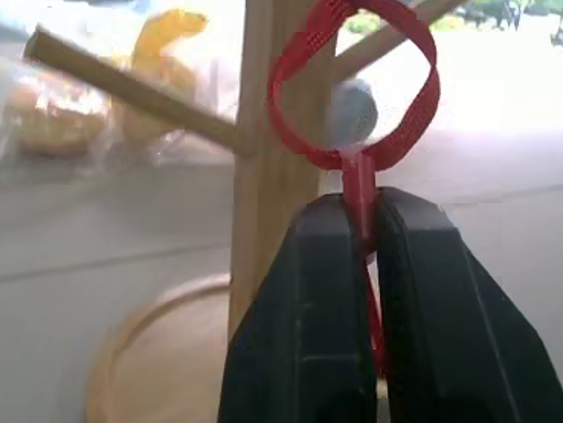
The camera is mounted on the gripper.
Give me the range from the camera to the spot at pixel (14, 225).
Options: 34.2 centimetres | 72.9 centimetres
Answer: 34.2 centimetres
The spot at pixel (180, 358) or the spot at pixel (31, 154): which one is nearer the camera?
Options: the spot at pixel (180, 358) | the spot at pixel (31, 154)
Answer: the spot at pixel (180, 358)
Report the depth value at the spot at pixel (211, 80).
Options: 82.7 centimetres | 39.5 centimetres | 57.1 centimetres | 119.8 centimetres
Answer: 39.5 centimetres
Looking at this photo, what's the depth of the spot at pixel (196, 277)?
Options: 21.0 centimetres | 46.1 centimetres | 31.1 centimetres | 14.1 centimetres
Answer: 31.1 centimetres
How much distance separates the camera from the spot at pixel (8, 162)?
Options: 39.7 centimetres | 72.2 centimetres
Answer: 39.7 centimetres
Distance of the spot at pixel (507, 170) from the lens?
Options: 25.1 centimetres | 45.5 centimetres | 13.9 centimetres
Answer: 45.5 centimetres
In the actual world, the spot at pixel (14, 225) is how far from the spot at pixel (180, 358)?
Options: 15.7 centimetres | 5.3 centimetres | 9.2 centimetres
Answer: 15.7 centimetres
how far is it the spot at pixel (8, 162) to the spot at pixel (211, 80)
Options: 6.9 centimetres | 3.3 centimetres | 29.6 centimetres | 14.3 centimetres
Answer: 14.3 centimetres
